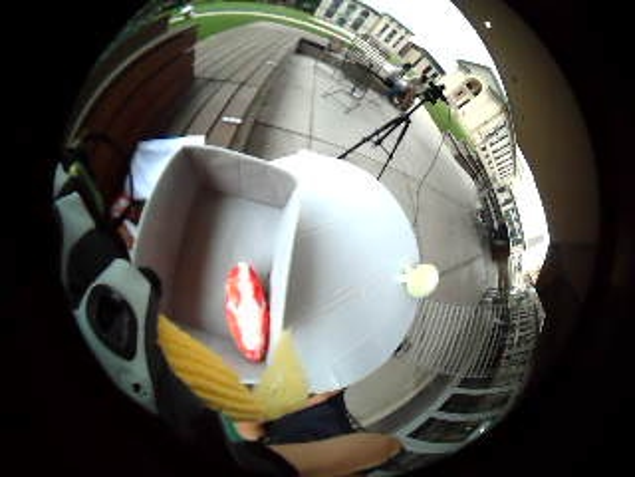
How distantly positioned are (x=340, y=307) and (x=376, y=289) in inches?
5.47

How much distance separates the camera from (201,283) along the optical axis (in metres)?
0.281

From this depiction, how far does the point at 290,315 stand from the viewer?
0.343m

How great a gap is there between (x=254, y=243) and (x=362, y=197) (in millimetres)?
363

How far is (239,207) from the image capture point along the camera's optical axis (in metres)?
0.344

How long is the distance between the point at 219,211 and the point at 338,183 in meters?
0.347

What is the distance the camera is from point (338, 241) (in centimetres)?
43.6

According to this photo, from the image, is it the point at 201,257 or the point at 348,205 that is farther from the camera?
the point at 348,205

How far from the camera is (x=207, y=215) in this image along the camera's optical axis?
310 mm

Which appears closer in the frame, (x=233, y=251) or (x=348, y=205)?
(x=233, y=251)

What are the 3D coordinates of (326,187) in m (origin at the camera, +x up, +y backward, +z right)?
(0.126, -0.441, 0.012)

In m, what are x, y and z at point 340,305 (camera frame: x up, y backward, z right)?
(-0.216, -0.399, 0.051)

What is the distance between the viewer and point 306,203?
0.412 metres

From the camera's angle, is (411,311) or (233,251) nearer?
(233,251)

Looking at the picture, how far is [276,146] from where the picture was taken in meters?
1.261

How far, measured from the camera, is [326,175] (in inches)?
17.47

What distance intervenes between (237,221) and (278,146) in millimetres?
1220

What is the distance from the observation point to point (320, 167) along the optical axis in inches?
17.21

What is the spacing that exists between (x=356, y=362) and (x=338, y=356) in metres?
0.079

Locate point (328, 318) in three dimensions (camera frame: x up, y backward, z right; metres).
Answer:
(-0.248, -0.378, 0.017)

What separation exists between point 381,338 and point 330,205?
484 millimetres
